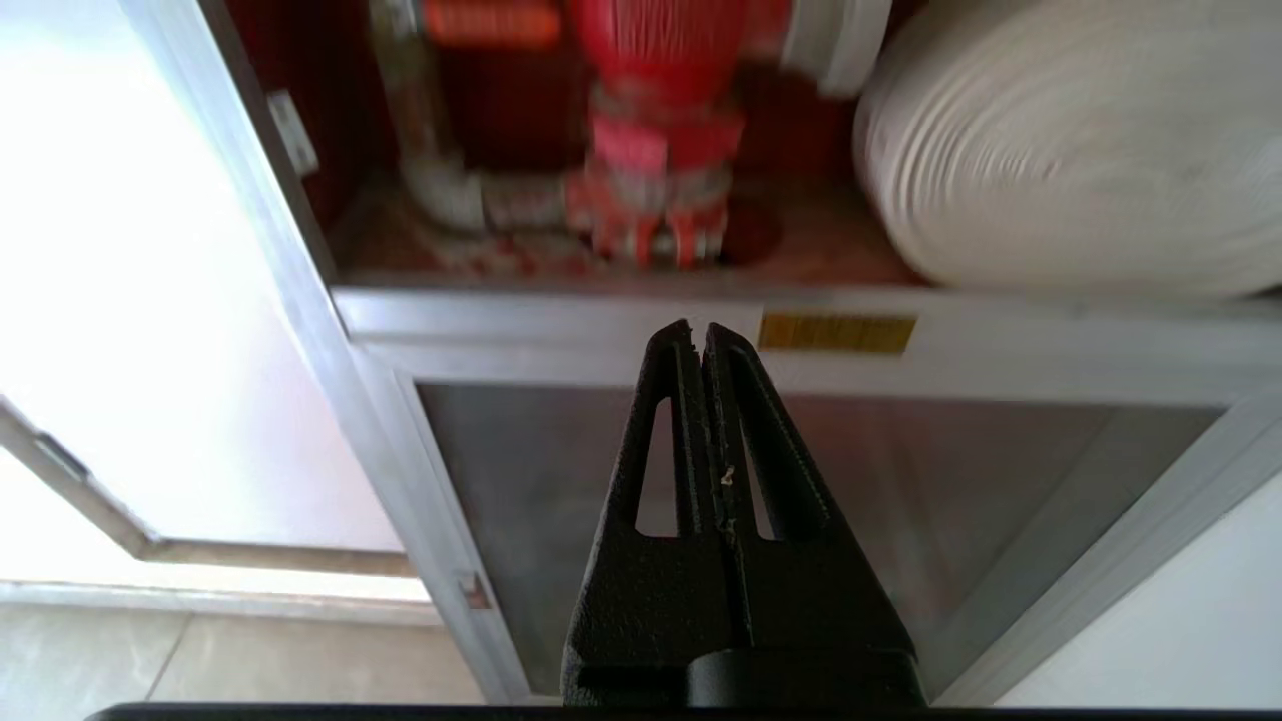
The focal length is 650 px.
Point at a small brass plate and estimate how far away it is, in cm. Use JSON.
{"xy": [838, 333], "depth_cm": 40.1}
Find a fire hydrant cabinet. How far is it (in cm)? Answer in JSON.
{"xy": [561, 320], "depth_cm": 40.7}
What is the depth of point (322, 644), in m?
1.19
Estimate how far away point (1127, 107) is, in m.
0.34
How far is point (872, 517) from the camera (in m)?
0.55
